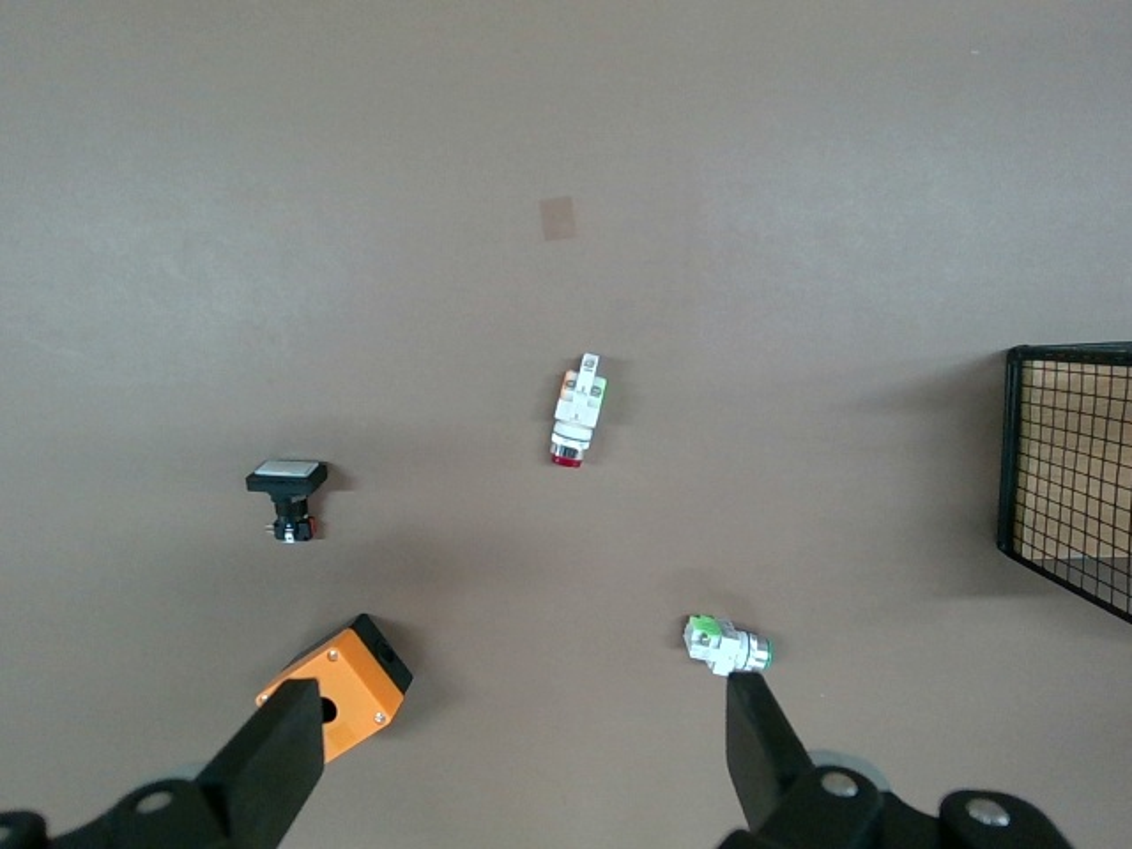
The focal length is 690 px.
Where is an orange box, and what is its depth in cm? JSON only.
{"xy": [336, 680], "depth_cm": 48.7}
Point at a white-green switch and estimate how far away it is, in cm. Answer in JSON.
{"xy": [727, 642], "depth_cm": 50.6}
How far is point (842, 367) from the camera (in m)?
0.505
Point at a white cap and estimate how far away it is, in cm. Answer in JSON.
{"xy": [285, 494], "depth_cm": 50.2}
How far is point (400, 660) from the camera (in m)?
0.554
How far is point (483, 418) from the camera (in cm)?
52.1
